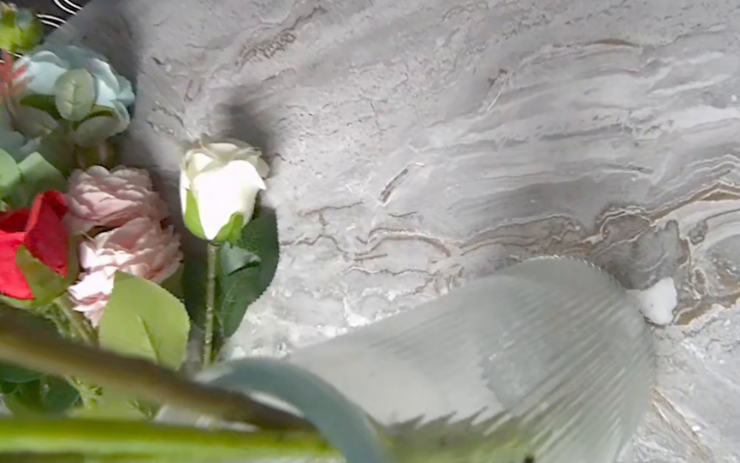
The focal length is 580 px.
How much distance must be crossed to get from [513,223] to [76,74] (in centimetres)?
30.3

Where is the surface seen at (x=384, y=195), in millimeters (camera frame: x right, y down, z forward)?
(10, -20, 323)

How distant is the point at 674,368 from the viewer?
0.242 m

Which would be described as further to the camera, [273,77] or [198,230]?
[273,77]

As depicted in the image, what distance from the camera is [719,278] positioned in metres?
0.231

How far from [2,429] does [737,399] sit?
0.826 feet

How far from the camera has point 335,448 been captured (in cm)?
9.1

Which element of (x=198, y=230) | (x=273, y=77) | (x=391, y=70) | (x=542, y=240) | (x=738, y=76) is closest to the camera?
(x=738, y=76)

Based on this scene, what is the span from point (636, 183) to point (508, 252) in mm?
69

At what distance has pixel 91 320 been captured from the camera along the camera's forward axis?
366 millimetres

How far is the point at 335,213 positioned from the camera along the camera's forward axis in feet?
1.120

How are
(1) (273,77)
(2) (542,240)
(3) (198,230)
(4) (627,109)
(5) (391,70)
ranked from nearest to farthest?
(4) (627,109) < (2) (542,240) < (5) (391,70) < (3) (198,230) < (1) (273,77)

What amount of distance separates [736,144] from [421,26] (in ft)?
0.558

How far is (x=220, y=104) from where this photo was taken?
1.291ft

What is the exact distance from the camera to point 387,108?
32.3 centimetres

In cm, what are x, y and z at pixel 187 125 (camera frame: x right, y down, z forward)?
(-12.3, -7.1, 41.1)

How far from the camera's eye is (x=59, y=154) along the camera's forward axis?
1.293 feet

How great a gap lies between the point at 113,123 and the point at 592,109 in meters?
0.330

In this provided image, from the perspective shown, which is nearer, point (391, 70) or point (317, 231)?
point (391, 70)

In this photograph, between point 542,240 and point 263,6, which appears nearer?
point 542,240

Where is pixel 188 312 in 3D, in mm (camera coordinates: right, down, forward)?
(-110, 45, 381)

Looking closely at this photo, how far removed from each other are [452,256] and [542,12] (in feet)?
0.413

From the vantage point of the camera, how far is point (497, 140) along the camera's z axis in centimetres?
28.7
